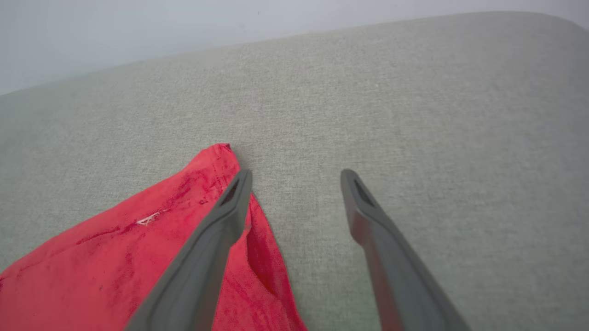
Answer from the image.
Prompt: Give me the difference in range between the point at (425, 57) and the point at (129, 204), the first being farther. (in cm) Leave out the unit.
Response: 4.8

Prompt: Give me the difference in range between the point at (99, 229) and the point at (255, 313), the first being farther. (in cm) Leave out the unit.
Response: 4.3

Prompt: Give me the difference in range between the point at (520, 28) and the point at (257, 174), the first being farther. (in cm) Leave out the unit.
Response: 5.2

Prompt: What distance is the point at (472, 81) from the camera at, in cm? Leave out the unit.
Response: 19.8

